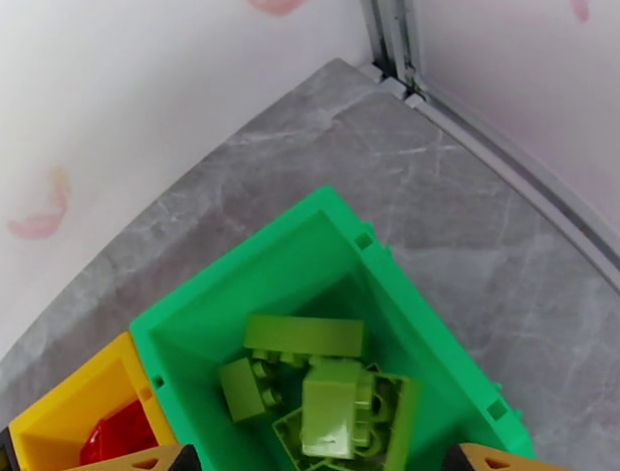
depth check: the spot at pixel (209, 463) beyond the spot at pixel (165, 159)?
No.
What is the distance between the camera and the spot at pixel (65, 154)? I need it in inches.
9.8 inches.
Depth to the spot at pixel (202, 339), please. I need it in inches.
8.6 inches.
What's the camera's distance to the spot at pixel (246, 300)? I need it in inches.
8.5 inches.
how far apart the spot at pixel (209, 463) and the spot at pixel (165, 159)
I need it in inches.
9.0 inches.
